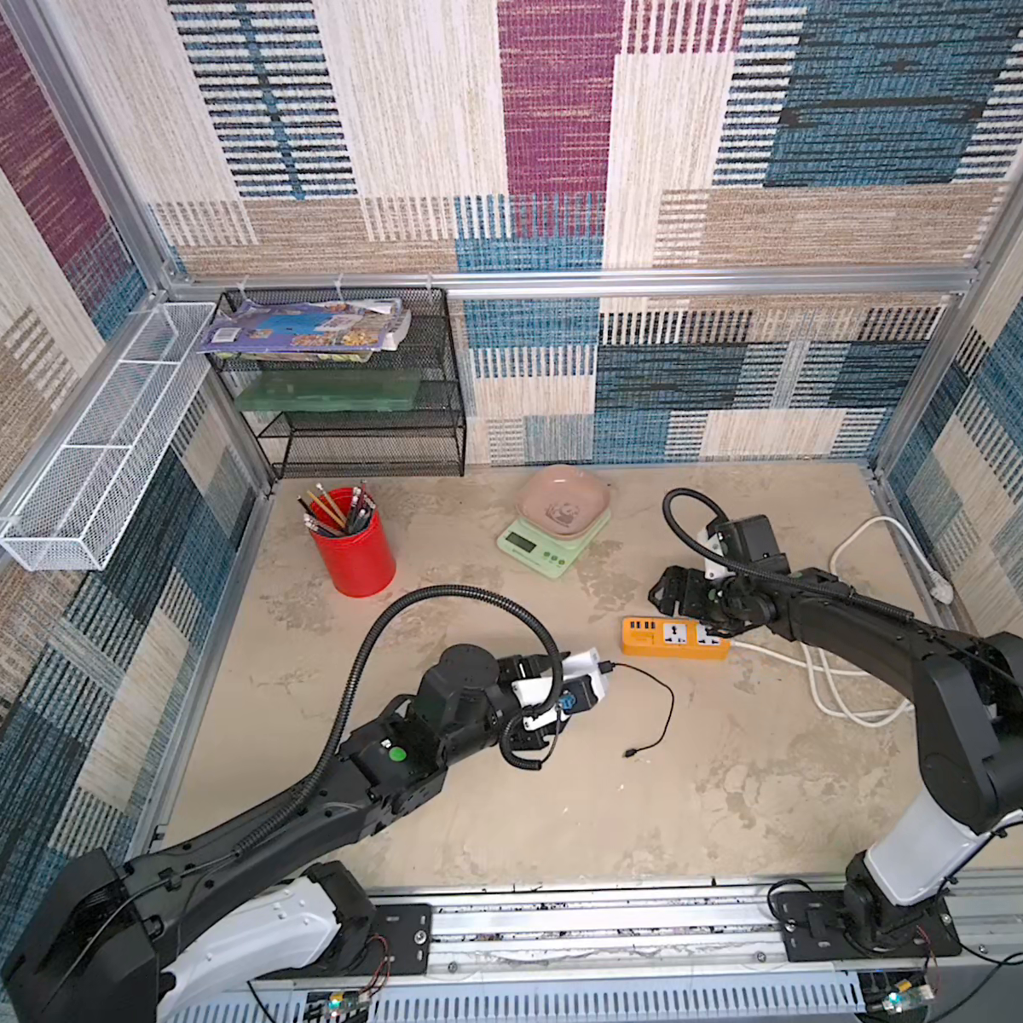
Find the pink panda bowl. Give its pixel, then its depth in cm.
(563, 500), 112.4 cm
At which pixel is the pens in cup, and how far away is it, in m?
(333, 511), 0.997 m
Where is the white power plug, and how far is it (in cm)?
(941, 591), 107.5 cm
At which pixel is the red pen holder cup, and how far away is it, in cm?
(346, 528), 100.2 cm
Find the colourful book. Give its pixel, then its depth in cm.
(324, 331), 83.1 cm
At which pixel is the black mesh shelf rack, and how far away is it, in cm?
(367, 378), 107.3 cm
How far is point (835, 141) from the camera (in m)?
0.83
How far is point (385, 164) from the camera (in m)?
0.84
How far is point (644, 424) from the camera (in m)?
1.21
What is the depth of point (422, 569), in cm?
108.2
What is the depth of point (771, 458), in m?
1.28
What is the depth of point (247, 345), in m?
0.81
